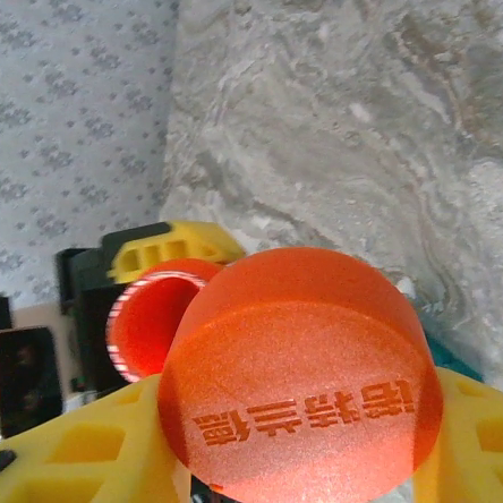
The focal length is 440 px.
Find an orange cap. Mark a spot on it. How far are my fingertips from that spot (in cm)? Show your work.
Where the fingertips would meet: at (297, 399), depth ~ 9.3 cm
Orange cap: at (299, 394), depth ~ 7.3 cm
Forward = object depth - fingertip depth = 7.3 - 9.3 = -2.0 cm
Right of the fingertips ~ 0.0 cm
Down from the fingertips ~ -0.8 cm
Total distance = sqrt(forward**2 + right**2 + down**2) = sqrt((-2.0)**2 + 0.0**2 + (-0.8)**2) = 2.2 cm
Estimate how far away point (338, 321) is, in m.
0.07
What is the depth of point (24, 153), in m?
0.70
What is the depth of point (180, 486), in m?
0.08
